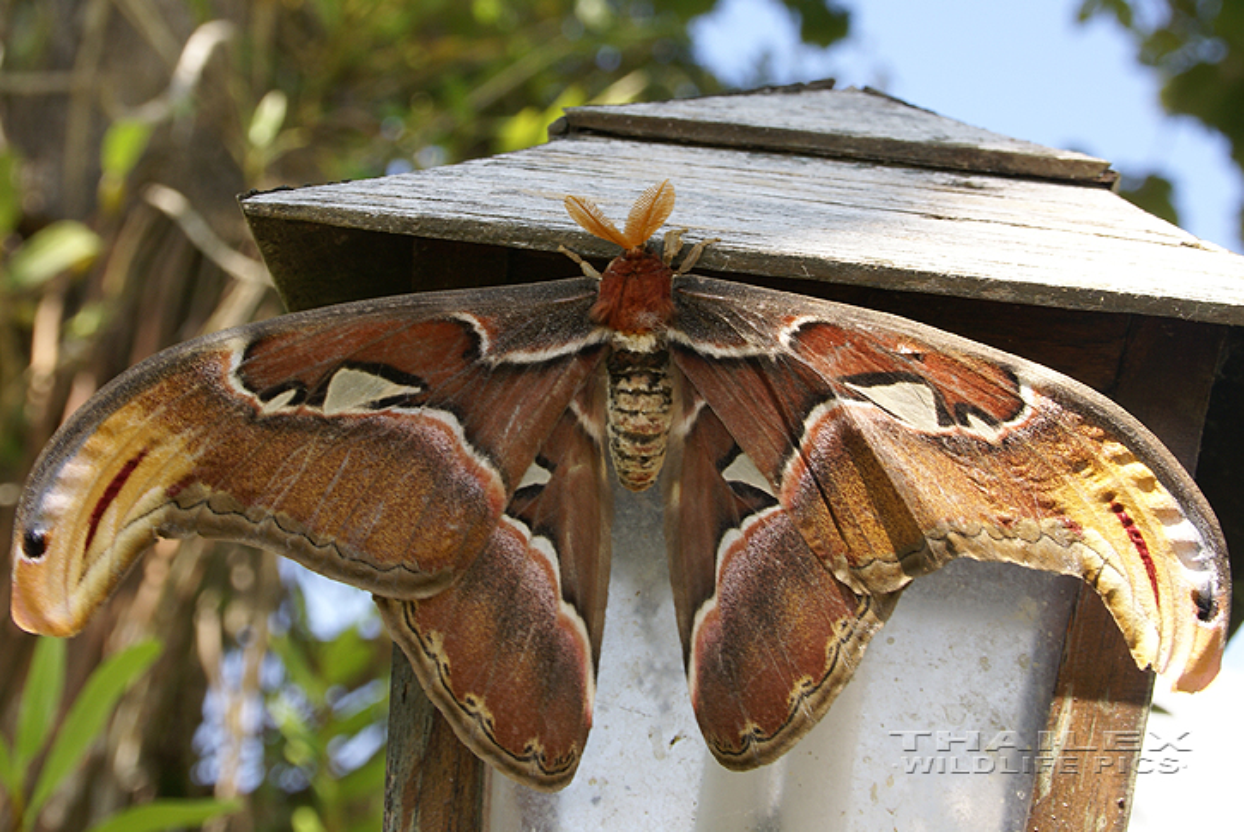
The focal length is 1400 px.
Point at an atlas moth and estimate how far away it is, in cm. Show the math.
Position in the image: (527, 482)
Opposite edges: (38, 465), (1213, 517)
Apparent span = √((1213 - 38)² + (517 - 465)²) = 1176 px
Real span ≈ 19.2 cm
Distance = focal length · real span / apparent span = 1400 · 19.2 / 1176 = 22.9 cm
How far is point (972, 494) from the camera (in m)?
0.222
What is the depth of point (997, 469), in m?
0.222
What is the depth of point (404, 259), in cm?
27.6
